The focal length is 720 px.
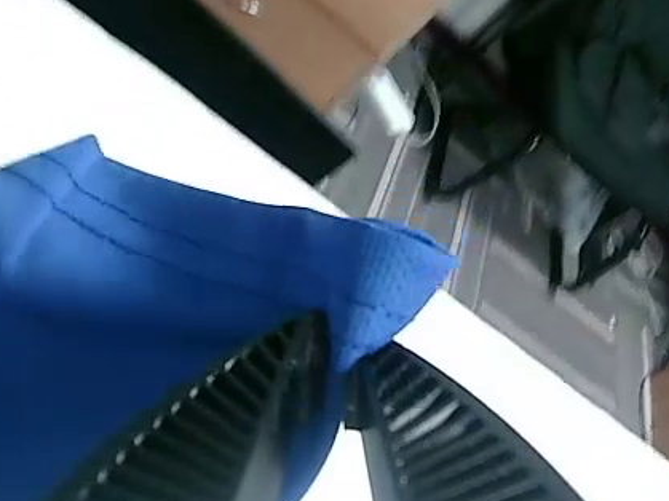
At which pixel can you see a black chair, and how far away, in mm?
(647,72), 1847 mm

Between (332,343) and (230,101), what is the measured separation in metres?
0.991

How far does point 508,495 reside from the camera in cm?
8.8

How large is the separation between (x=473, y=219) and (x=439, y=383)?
1.736 m

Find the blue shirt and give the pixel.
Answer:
(58, 310)

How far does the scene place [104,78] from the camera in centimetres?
40.6

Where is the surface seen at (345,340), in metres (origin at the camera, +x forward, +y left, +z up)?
(0.129, -0.002, -0.016)

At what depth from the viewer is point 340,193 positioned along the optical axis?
1564 mm

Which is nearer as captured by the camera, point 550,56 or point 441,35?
point 550,56

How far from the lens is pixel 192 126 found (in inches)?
16.82

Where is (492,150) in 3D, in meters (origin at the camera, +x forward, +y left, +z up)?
(2.013, -0.448, 0.283)

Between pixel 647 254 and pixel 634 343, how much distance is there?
1.352 feet

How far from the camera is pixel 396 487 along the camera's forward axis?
9.2 centimetres

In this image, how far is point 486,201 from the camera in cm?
188.5

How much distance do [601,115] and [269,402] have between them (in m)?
1.786

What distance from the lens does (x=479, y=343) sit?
1.582 feet

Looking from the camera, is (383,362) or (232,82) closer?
(383,362)

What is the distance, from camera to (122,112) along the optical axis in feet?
1.321
